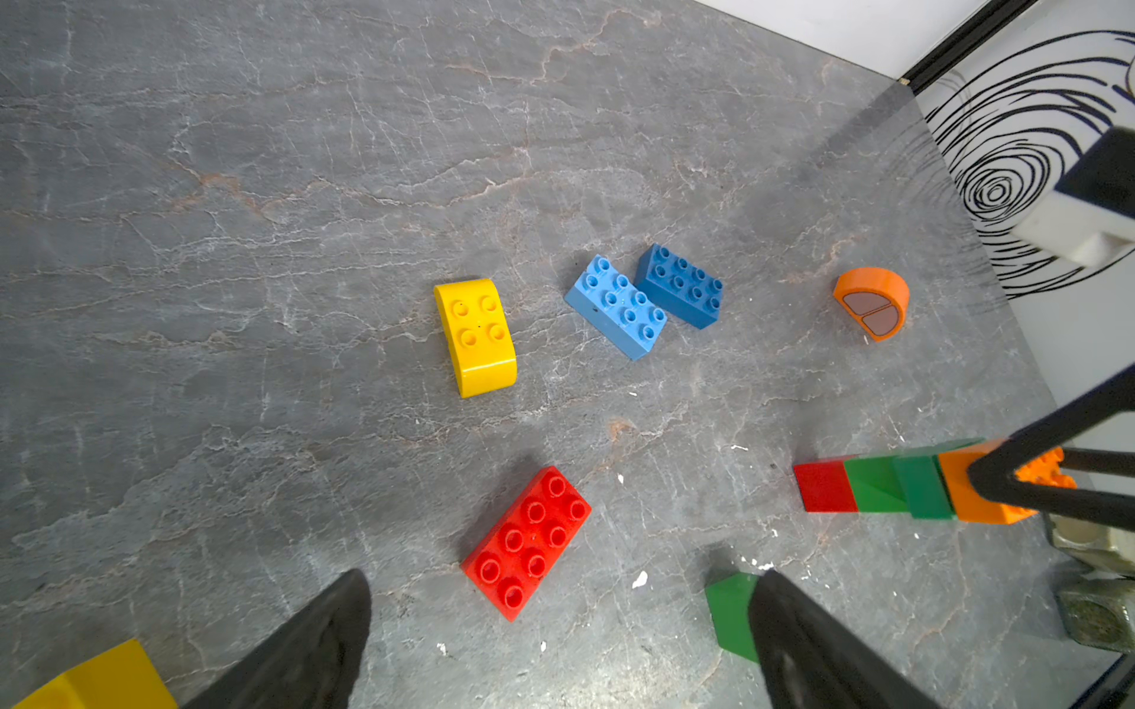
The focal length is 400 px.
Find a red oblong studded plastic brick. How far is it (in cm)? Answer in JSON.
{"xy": [514, 557], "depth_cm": 19.2}
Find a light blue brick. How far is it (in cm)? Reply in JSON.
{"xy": [609, 301], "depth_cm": 25.8}
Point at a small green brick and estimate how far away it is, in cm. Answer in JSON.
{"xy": [730, 594], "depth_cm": 22.9}
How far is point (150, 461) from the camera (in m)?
0.166
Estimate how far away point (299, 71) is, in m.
0.241
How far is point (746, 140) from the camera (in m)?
0.403
